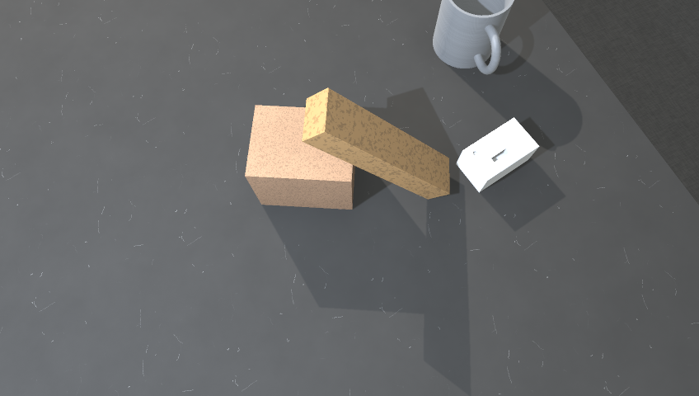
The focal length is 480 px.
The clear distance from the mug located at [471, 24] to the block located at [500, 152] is 5.9 centimetres.
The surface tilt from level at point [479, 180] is 90°.
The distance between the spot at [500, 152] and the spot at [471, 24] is 14.2 centimetres.
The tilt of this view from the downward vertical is 19°.
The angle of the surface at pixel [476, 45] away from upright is 0°.
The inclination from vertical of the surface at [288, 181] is 1°.
